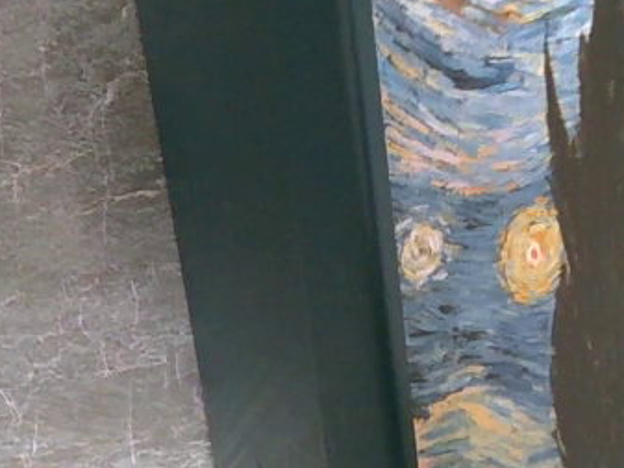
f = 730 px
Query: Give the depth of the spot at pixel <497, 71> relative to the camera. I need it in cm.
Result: Maybe 8.1 centimeters.
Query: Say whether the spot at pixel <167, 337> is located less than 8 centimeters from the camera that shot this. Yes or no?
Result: No.
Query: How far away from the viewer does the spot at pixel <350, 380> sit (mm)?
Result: Depth: 85 millimeters.
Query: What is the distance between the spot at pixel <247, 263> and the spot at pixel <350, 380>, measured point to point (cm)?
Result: Around 3.1 centimeters, point to point.
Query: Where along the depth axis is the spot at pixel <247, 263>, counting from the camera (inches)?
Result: Approximately 4.3 inches.
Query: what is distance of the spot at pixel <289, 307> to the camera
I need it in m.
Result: I'd say 0.098 meters.
